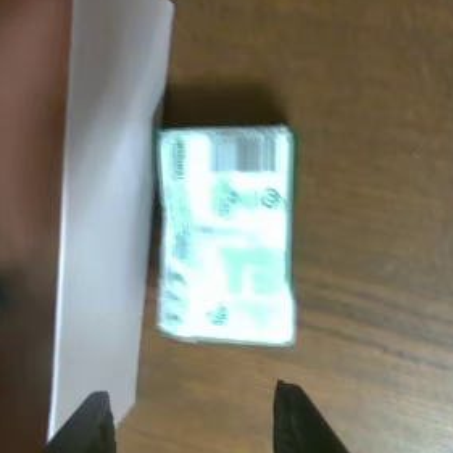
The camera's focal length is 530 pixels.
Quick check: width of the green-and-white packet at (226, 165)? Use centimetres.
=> 5.1 centimetres
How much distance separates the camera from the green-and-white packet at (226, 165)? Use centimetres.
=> 20.3 centimetres
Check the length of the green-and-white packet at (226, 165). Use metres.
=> 0.086 metres
